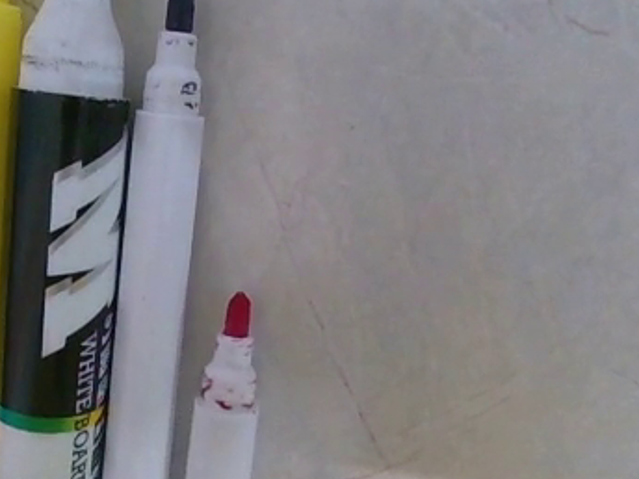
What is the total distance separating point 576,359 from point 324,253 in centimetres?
3.6

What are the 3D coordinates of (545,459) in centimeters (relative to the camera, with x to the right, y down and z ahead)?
(3.0, 3.0, 10.3)

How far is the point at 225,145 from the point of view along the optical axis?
9.9cm

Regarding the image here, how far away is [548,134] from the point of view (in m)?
0.095

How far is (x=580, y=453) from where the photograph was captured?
102 millimetres

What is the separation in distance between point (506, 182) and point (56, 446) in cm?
6.9

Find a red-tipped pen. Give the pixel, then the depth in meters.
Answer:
(221,457), 0.103 meters

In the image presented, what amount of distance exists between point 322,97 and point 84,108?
0.031 m

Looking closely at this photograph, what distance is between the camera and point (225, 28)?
0.315 feet

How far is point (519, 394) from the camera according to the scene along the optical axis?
0.101 metres

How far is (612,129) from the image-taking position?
0.309 ft

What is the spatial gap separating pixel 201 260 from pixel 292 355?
19mm

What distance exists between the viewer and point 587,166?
3.75 inches

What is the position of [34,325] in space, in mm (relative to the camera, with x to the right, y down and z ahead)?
(-37, 11, 90)

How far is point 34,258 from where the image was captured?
0.088 metres
